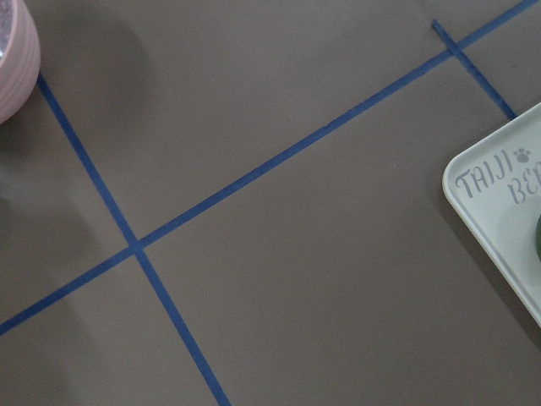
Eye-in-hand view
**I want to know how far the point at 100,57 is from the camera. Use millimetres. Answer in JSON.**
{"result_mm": 434}

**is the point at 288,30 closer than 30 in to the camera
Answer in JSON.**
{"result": true}

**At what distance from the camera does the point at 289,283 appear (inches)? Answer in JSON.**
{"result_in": 15.1}

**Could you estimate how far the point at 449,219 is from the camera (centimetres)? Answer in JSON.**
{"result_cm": 38.9}

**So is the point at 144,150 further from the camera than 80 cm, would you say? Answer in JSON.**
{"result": false}

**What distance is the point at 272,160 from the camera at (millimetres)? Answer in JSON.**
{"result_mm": 406}

